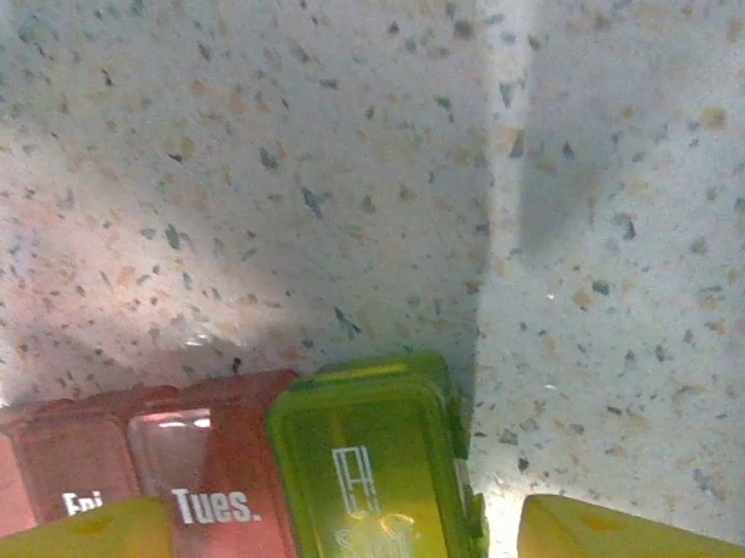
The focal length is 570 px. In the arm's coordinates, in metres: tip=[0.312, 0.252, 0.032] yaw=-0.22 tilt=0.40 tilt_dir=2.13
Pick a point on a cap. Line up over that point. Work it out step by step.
Cap: pixel (368, 437)
Spot straight below the gripper: (342, 524)
Error right in the picture ≈ 0.005 m
Error up in the picture ≈ 0.016 m
Picture right, in the arm's axes = (cos(yaw), sin(yaw)) = (cos(-0.22), sin(-0.22)) = (0.976, -0.218)
Picture up, in the arm's axes = (-sin(yaw), cos(yaw)) = (0.218, 0.976)
Move = error right × picture right + error up × picture up = 0.005 × (0.976, -0.218) + 0.016 × (0.218, 0.976) = (0.008, 0.015) m
Goal = tip + move = (0.312, 0.252) + (0.008, 0.015) = (0.320, 0.267) m
Length of the move = √(0.008² + 0.015²) = 0.017 m
Lined up before moving (within 0.02 m)? 0.017 < 0.02, so yes
